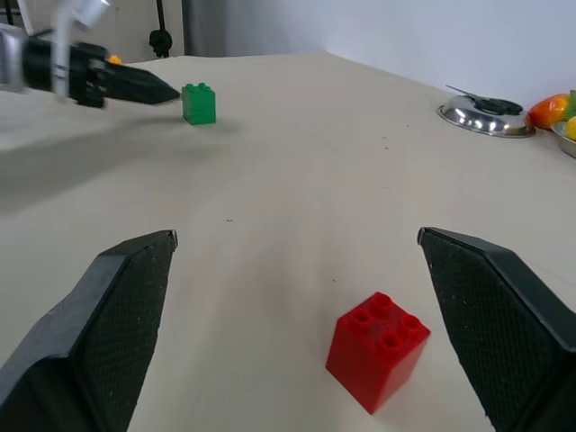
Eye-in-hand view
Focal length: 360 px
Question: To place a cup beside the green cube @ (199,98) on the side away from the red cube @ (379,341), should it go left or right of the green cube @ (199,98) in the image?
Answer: left

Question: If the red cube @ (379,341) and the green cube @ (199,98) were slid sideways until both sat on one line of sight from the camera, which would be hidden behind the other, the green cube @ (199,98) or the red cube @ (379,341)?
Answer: the green cube

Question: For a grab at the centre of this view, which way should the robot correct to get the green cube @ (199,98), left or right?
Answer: left

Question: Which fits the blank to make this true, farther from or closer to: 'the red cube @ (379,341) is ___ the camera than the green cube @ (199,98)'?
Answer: closer to

